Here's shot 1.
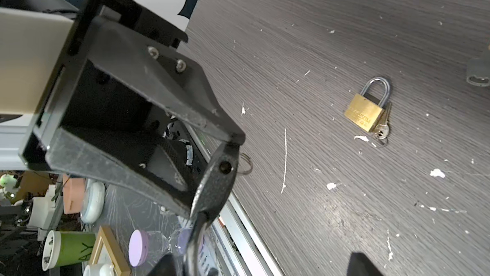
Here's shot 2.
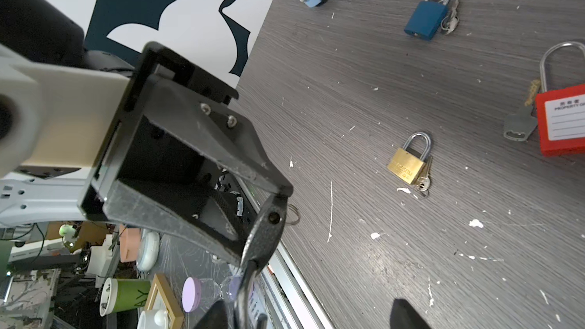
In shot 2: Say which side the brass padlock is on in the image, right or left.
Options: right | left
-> right
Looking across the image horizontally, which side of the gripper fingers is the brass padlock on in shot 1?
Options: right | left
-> right
